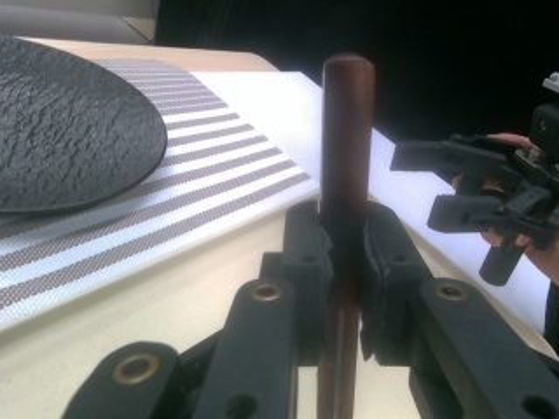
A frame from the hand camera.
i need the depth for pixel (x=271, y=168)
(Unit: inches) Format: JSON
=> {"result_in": 15.4}
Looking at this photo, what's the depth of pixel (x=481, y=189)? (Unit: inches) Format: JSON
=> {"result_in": 11.5}
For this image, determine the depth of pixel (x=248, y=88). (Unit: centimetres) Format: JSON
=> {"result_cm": 51.4}
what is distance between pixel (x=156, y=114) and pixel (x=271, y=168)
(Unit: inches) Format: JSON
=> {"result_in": 4.8}
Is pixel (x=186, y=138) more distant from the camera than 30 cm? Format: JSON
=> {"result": true}
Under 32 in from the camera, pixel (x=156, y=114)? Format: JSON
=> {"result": true}
